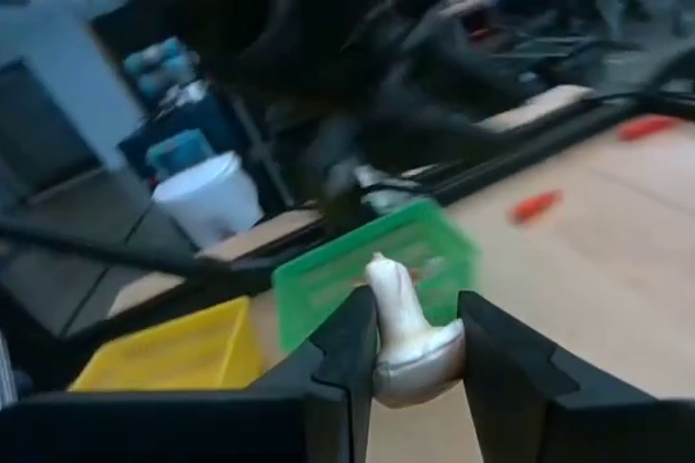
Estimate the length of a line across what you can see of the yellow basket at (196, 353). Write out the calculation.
Actual size ≈ 14.4 cm
Opposite edges: (69, 387), (255, 339)
Apparent size = √((255 - 69)² + (387 - 339)²) = 192 px
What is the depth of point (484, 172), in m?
0.464
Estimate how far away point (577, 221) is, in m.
0.365
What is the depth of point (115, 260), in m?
0.403
